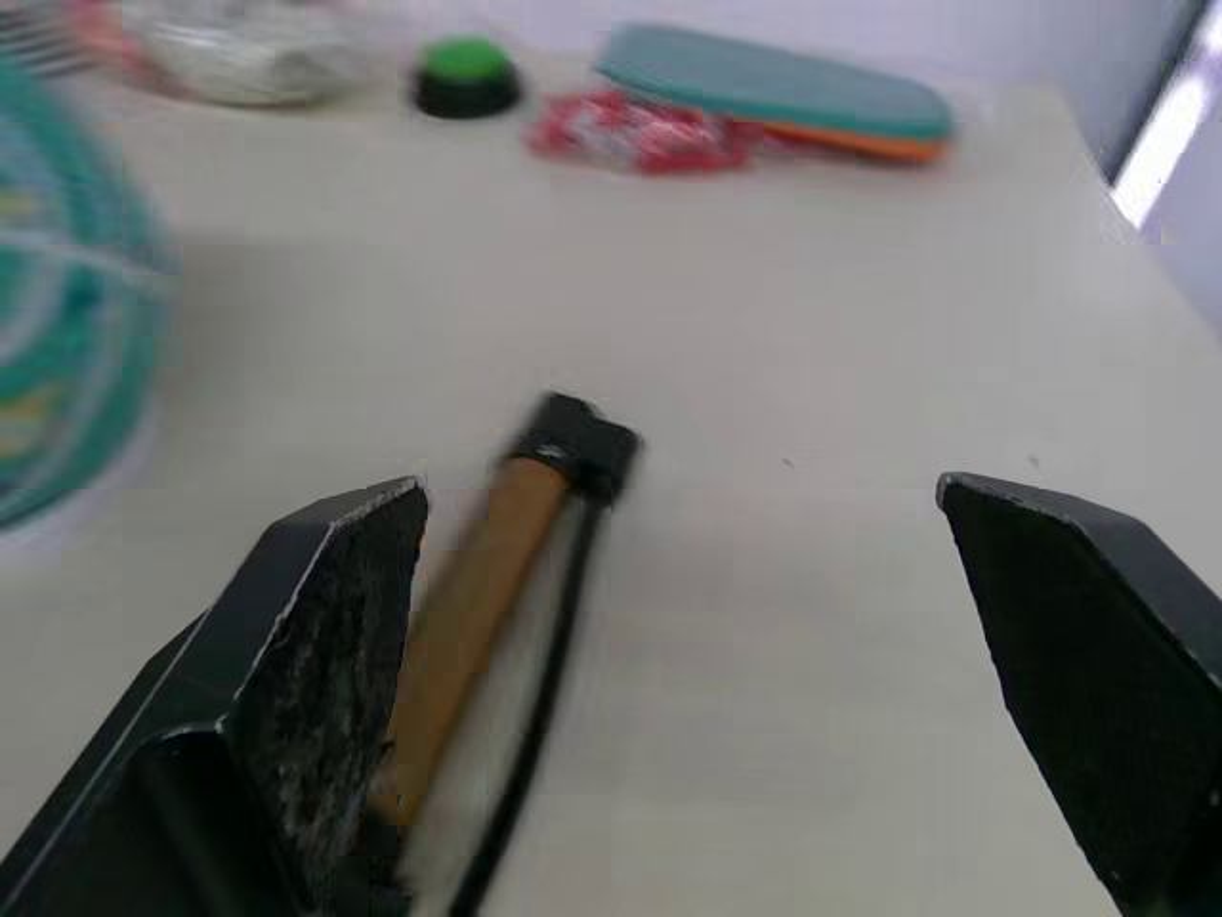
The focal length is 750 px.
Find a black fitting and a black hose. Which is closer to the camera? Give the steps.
Black fitting: pixel (592, 449), depth ≈ 29.4 cm
Black hose: pixel (482, 870), depth ≈ 19.2 cm
Comparison: 19.2 < 29.4
Answer: black hose
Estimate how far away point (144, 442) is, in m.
0.309
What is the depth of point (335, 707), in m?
0.071
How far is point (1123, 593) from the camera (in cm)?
6.6
